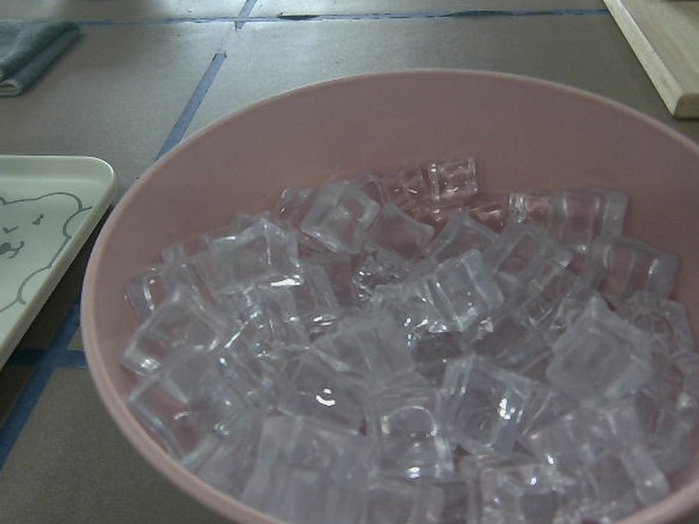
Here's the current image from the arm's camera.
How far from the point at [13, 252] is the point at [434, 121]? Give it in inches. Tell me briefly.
It's about 9.7 inches.
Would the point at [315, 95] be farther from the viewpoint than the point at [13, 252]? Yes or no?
No.
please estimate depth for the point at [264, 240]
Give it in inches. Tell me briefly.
It's about 8.4 inches away.
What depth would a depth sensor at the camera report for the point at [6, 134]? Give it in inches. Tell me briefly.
Maybe 16.5 inches.
